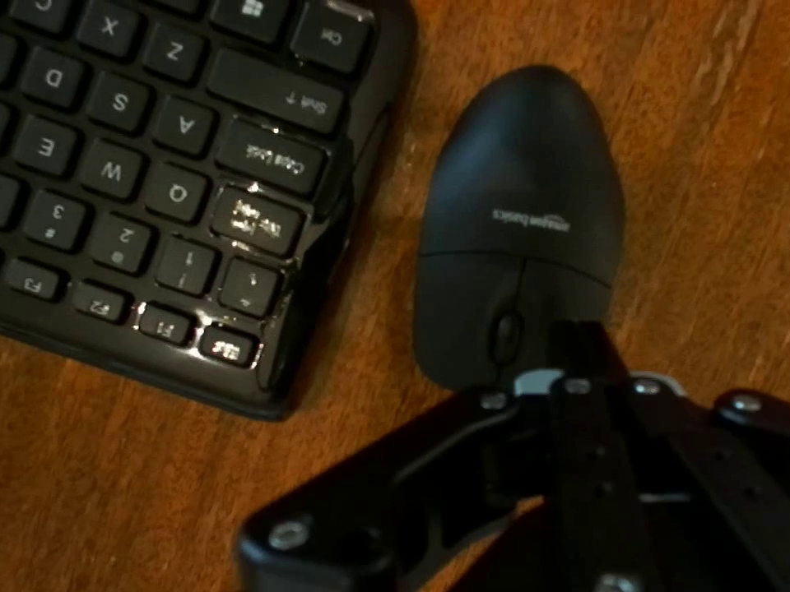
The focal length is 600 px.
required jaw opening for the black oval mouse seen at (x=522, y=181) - 5.9 centimetres.
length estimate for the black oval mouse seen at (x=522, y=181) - 9.6 centimetres.
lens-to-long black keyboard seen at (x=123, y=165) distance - 17.1 centimetres.
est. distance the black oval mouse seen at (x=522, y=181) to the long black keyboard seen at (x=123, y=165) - 11.3 centimetres.
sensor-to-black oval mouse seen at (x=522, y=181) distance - 16.9 centimetres.
